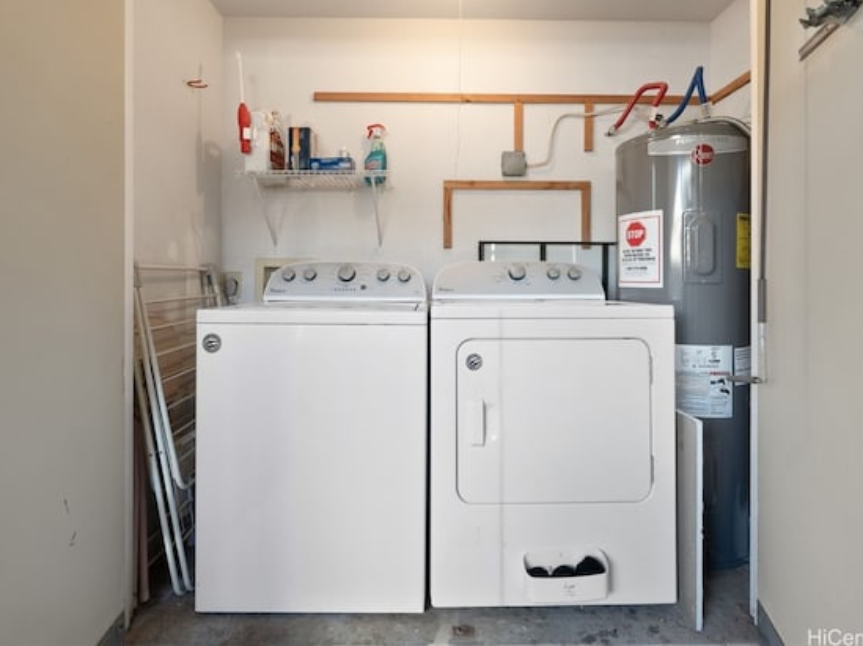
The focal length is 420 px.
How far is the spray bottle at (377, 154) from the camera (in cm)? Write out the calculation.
Edge pixels: (376, 123), (375, 186)
Real size ≈ 28.1 cm
Size in the image = √((376 − 375)² + (186 − 123)²) = 63 px
Depth = focal length × real size ÷ size in the image = 420 × 28.1 ÷ 63 = 187.3 cm
